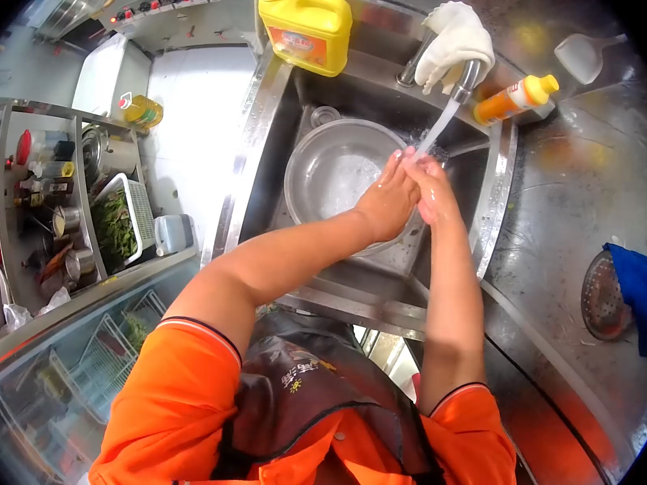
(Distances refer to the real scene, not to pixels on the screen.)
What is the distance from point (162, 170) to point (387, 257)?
1.314m

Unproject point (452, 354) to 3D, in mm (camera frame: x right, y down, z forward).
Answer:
(176, 148, 278)

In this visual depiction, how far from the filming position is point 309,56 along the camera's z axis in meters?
0.346

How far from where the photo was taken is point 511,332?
1.166 ft

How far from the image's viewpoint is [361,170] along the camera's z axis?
2.232 feet

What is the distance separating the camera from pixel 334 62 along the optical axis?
35.5cm

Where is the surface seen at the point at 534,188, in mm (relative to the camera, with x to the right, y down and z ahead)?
(449, -121, 374)

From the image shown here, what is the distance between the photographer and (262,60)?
1.306 feet

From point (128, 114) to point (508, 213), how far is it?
1649 mm

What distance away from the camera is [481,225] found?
0.462m

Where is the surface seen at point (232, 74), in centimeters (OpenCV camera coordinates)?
(-49.6, -94.9, 108.8)

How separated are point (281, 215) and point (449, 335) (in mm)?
558

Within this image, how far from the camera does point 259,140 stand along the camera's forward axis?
0.444 metres

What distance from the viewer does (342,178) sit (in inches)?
26.89

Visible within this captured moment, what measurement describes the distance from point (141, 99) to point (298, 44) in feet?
3.854

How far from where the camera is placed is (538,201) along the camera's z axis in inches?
13.98
